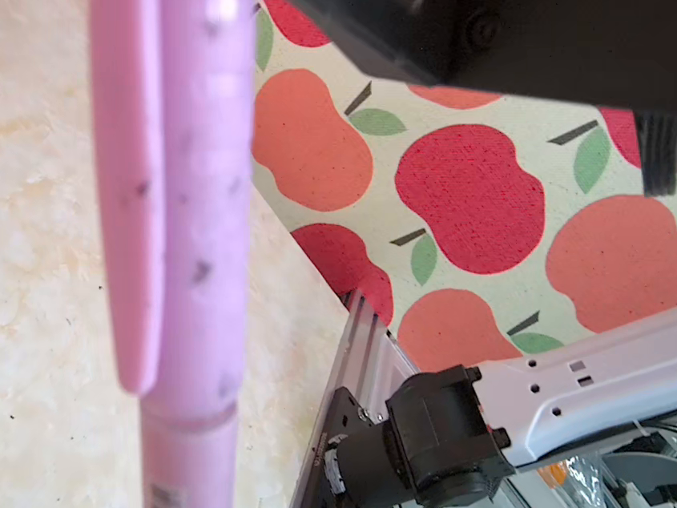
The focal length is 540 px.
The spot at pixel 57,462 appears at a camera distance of 279 millimetres.
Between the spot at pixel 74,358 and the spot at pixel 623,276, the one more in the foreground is the spot at pixel 74,358.
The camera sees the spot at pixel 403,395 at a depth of 472 millimetres.
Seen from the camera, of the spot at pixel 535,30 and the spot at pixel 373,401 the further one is the spot at pixel 373,401.
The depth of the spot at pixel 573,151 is 702 millimetres.
